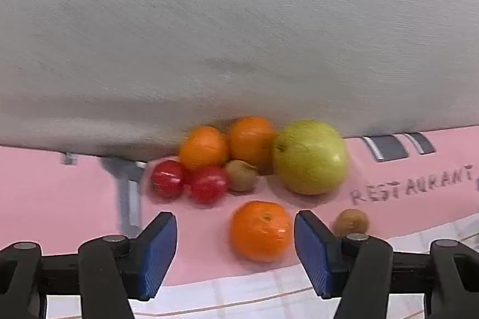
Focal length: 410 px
Given a maximum jaw aperture of 30mm, is the big yellow-green fruit @ (309, 157) too wide to be grasped between the jaws? Yes or no?

yes

How far should the kiwi @ (241, 175) move left/right, up/down and forward/back, in the camera's frame, to reach where the big yellow-green fruit @ (309, 157) is? (in mm)

right 52mm; up 16mm; back 13mm

Which 3D move takes the kiwi @ (241, 175) to the loose orange @ (259, 232), stated as camera left/right, up/down and forward/back distances? (in mm)

right 12mm; down 32mm; back 55mm

